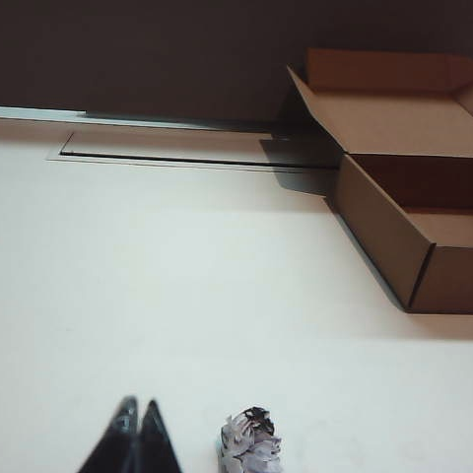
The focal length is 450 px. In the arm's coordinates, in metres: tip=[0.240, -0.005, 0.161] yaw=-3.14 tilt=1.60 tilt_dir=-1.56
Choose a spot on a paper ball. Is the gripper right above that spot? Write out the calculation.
Paper ball: pixel (250, 445)
Where the gripper would land: below the image
Error right in the image ~ 0.046 m
Error up in the image ~ 0.090 m
Image right, in the arm's axes = (cos(yaw), sin(yaw)) = (cos(-3.14), sin(-3.14)) = (-1.000, -0.002)
Image up, in the arm's axes = (-sin(yaw), cos(yaw)) = (0.002, -1.000)
Move = error right * image right + error up * image up = 0.046 * (-1.000, -0.002) + 0.090 * (0.002, -1.000) = (-0.046, -0.090) m
New position = tip + move = (0.240, -0.005) + (-0.046, -0.090) = (0.194, -0.095) m
Distance to move = sqrt((-0.046)**2 + (-0.090)**2) = 0.101 m
Lined up (within 0.02 m)? 0.101 >= 0.02, so no
